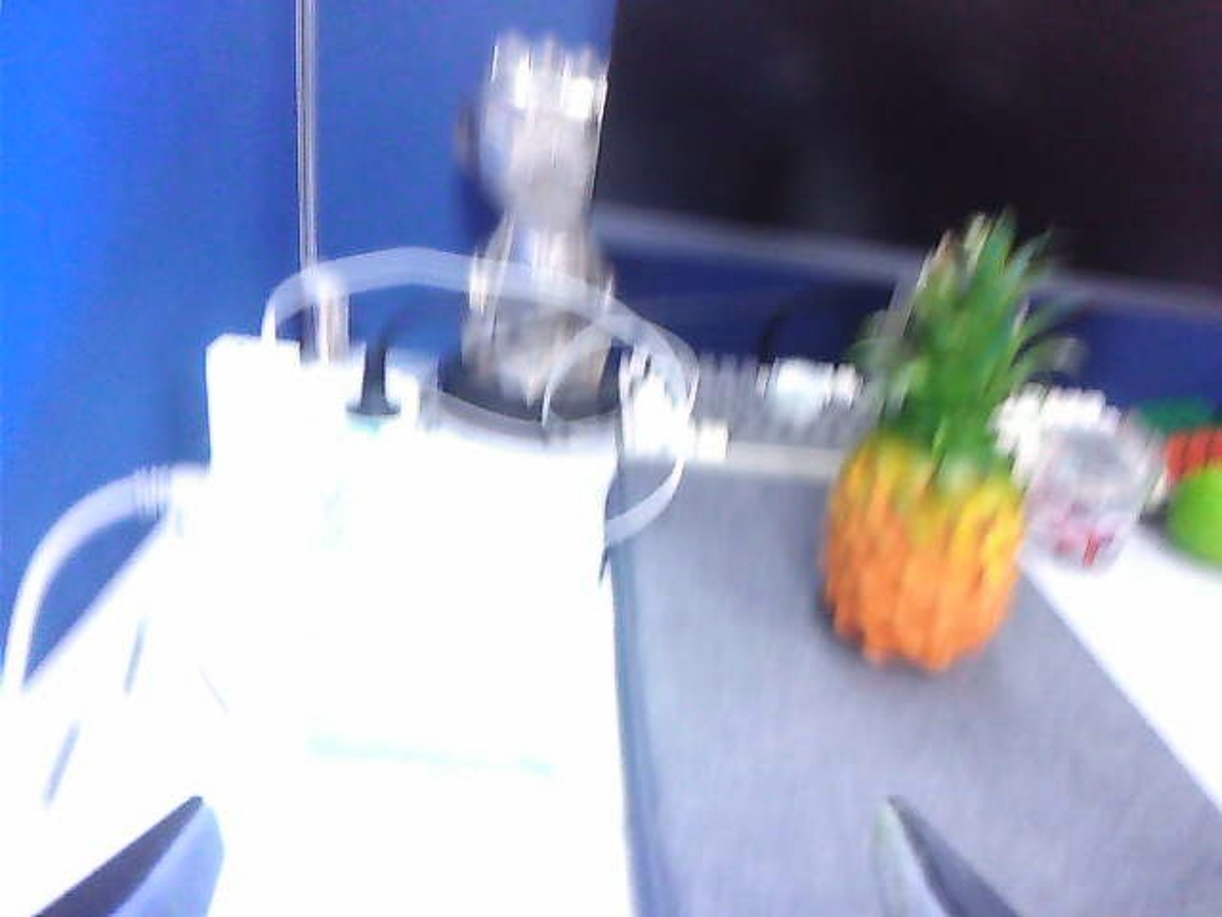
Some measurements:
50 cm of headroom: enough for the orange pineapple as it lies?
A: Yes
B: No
A

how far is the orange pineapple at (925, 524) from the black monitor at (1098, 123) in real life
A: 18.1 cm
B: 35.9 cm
B

